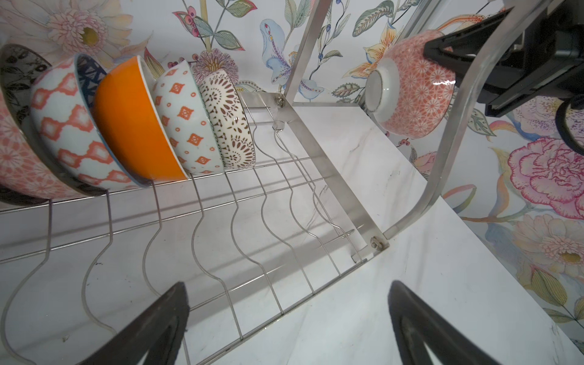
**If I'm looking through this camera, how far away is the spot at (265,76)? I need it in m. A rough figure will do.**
0.46 m

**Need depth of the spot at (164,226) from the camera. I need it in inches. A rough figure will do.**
9 in

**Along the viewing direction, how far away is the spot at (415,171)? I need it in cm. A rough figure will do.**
49 cm

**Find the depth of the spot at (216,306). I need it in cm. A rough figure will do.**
20 cm

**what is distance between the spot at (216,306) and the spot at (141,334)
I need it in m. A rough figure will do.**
0.16 m

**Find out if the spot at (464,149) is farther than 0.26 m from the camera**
yes

